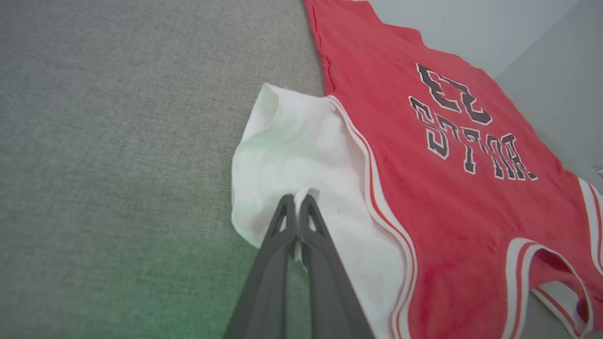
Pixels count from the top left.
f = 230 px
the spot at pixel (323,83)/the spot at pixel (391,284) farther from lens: spot at pixel (323,83)
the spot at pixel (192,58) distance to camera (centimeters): 15.4
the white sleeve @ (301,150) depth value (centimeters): 12.6
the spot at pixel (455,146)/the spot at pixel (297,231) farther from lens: spot at pixel (455,146)
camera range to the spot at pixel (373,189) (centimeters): 13.6
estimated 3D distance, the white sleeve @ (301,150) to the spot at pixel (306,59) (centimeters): 10.8
